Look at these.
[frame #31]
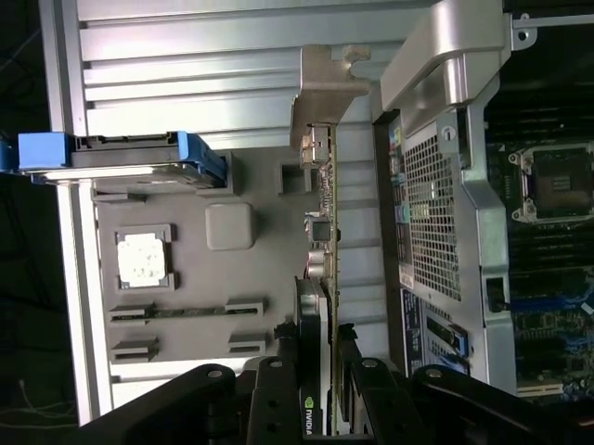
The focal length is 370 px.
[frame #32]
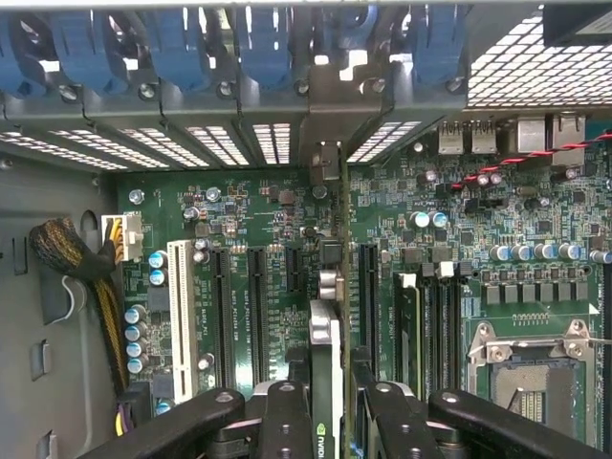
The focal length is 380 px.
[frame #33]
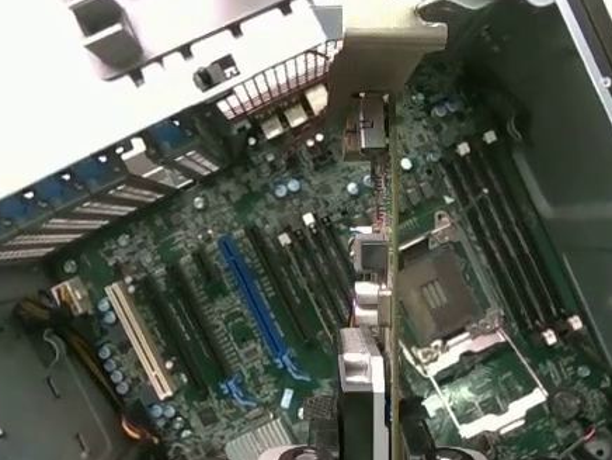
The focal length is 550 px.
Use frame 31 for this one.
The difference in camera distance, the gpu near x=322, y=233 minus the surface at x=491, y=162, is -20.0 cm.
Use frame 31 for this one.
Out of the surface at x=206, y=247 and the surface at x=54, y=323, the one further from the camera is the surface at x=54, y=323.
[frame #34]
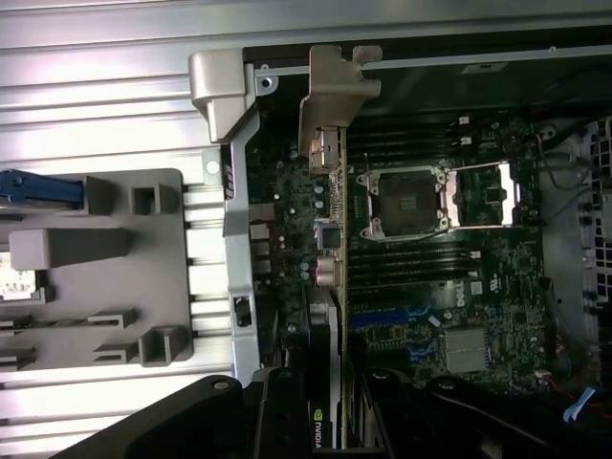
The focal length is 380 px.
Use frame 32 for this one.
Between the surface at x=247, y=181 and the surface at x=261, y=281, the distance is 5.6 cm.
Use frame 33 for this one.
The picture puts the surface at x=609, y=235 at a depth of 30.6 cm.
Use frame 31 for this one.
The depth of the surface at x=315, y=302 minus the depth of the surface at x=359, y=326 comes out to -22.8 cm.
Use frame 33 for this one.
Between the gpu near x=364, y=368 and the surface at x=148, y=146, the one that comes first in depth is the gpu near x=364, y=368.
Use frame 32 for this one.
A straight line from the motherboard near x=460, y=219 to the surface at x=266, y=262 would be 11.2 cm long.
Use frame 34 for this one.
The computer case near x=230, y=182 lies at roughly 25.5 cm from the camera.
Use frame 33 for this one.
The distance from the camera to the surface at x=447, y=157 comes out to 38.7 cm.
